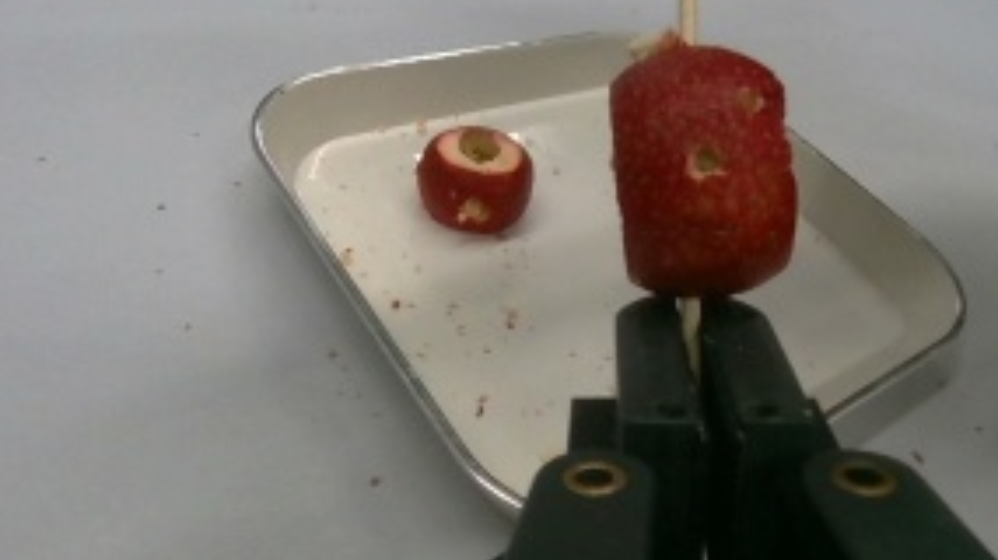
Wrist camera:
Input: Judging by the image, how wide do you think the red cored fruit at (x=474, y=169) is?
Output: about 28 mm
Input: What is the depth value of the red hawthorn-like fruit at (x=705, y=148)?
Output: about 76 mm
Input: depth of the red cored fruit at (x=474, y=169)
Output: about 186 mm
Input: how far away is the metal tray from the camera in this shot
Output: about 181 mm
